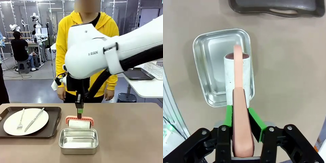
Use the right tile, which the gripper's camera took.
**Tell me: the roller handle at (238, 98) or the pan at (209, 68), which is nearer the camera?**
The roller handle

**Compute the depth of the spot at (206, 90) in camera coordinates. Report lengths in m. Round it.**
About 0.32 metres

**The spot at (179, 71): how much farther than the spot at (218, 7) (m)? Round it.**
About 0.05 metres

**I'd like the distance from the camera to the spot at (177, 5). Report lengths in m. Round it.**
About 0.25 metres

